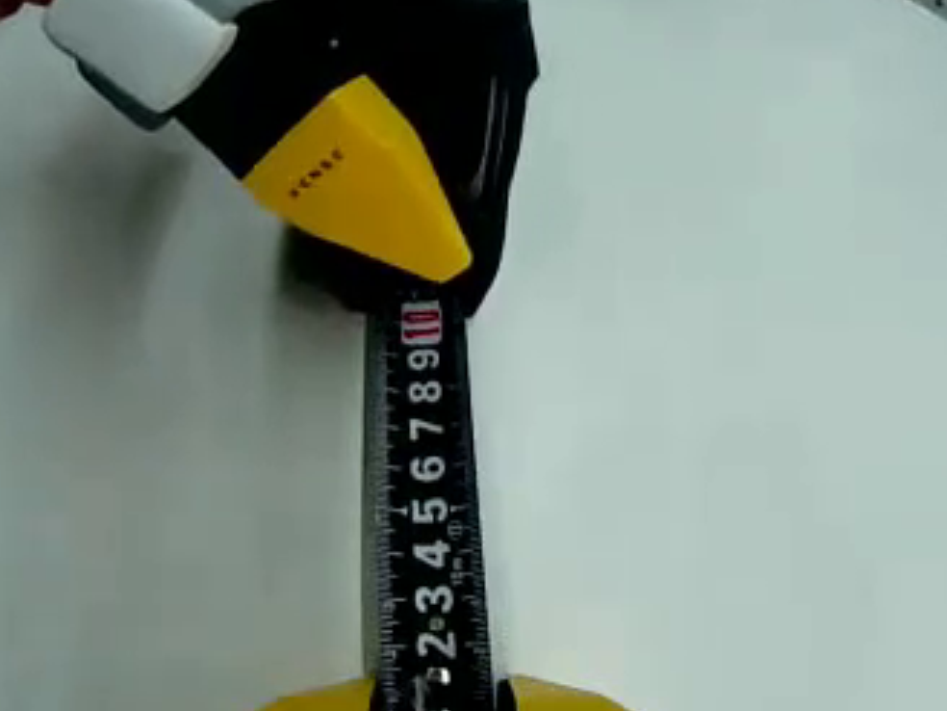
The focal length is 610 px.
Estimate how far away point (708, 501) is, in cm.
15.6
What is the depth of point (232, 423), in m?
0.152
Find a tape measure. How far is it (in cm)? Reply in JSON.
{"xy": [434, 677], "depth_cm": 11.0}
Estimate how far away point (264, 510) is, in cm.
14.3
